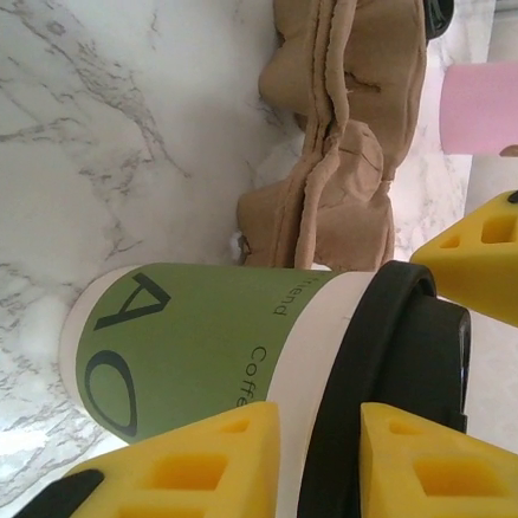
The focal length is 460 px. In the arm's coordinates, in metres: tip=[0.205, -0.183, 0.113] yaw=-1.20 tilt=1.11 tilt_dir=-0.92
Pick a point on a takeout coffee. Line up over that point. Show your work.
Takeout coffee: pixel (199, 343)
Spot straight below the gripper: (318, 426)
Error right in the picture ≈ 0.010 m, ignoring height (the point only appears left of the landing spot because of the viewpoint)
Error up in the picture ≈ 0.007 m
Picture right, in the arm's axes = (cos(yaw), sin(yaw)) = (cos(-1.20), sin(-1.20)) = (0.362, -0.932)
Picture up, in the arm's axes = (-sin(yaw), cos(yaw)) = (0.932, 0.362)
Move = error right × picture right + error up × picture up = 0.010 × (0.362, -0.932) + 0.007 × (0.932, 0.362) = (0.010, -0.007) m
Target = tip + move = (0.205, -0.183) + (0.010, -0.007) = (0.215, -0.190) m
Length of the move = √(0.010² + (-0.007)²) = 0.012 m
Lined up before moving (within 0.02 m)? 0.012 < 0.02, so yes
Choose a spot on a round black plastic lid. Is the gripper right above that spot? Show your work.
Round black plastic lid: pixel (405, 356)
Spot straight below the gripper: (318, 426)
Error right in the picture ≈ 0.015 m
Error up in the picture ≈ 0.012 m
Picture right, in the arm's axes = (cos(yaw), sin(yaw)) = (cos(-1.20), sin(-1.20)) = (0.362, -0.932)
Picture up, in the arm's axes = (-sin(yaw), cos(yaw)) = (0.932, 0.362)
Move = error right × picture right + error up × picture up = 0.015 × (0.362, -0.932) + 0.012 × (0.932, 0.362) = (0.017, -0.010) m
Target = tip + move = (0.205, -0.183) + (0.017, -0.010) = (0.222, -0.193) m
Length of the move = √(0.017² + (-0.010)²) = 0.01972 m
Lined up (within 0.02 m)? 0.01972 < 0.02, so yes
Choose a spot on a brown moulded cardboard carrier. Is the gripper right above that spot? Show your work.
Brown moulded cardboard carrier: pixel (334, 155)
Spot straight below the gripper: (318, 426)
Error right in the picture ≈ 0.113 m
Error up in the picture ≈ 0.055 m
Picture right, in the arm's axes = (cos(yaw), sin(yaw)) = (cos(-1.20), sin(-1.20)) = (0.362, -0.932)
Picture up, in the arm's axes = (-sin(yaw), cos(yaw)) = (0.932, 0.362)
Move = error right × picture right + error up × picture up = 0.113 × (0.362, -0.932) + 0.055 × (0.932, 0.362) = (0.092, -0.085) m
Target = tip + move = (0.205, -0.183) + (0.092, -0.085) = (0.297, -0.268) m
Length of the move = √(0.092² + (-0.085)²) = 0.125 m
Lined up (within 0.02 m)? 0.125 ≥ 0.02, so no
